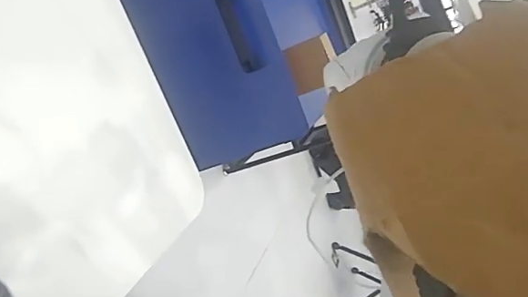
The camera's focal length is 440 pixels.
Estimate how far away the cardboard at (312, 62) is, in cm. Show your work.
Actual size ≈ 8.2 cm
Edge pixels: (305, 41), (321, 87)
Size in pixels = √((321 - 305)² + (87 - 41)²) = 49 px
Depth = focal length × actual size / size in pixels = 440 × 8.2 / 49 = 73.6 cm
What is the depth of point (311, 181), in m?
3.292
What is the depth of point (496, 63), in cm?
12.6
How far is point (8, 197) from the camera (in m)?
0.388
